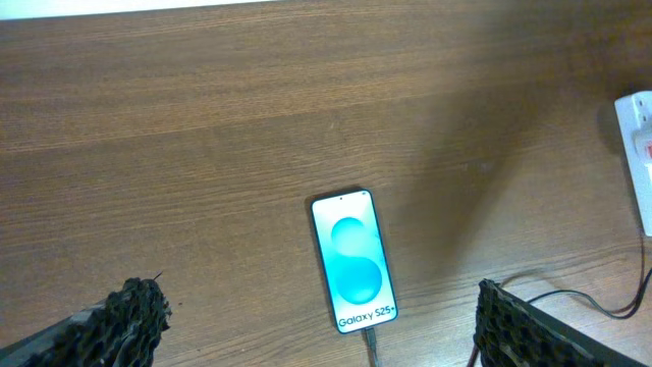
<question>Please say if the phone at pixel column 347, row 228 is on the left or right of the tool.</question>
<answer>Right!</answer>
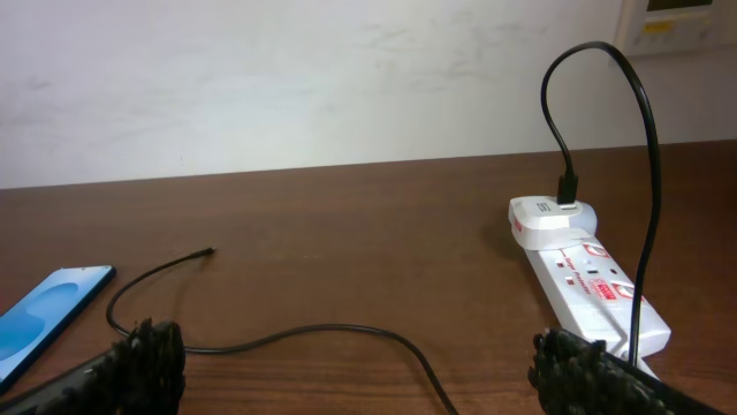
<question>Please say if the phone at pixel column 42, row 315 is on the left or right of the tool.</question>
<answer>Left!</answer>
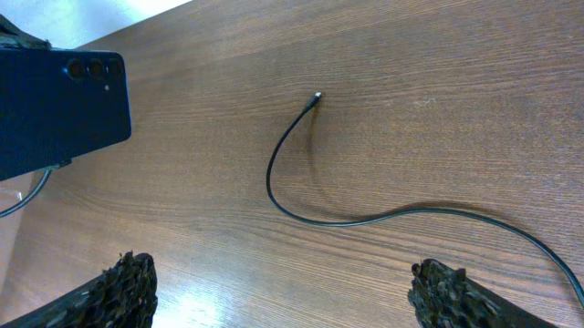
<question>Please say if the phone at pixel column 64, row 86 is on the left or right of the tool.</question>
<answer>Left!</answer>
